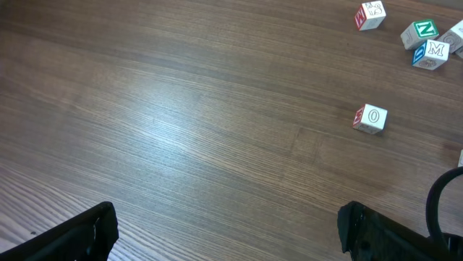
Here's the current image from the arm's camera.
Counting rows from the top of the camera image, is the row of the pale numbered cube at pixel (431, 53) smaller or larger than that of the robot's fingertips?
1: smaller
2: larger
1
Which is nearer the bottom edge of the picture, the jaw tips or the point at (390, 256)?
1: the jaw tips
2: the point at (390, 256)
2
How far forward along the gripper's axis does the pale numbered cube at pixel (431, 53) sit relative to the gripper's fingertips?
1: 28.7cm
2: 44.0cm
1
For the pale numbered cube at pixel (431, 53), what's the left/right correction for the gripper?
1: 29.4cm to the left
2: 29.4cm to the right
2
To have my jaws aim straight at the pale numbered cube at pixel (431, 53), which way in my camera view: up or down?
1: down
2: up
2
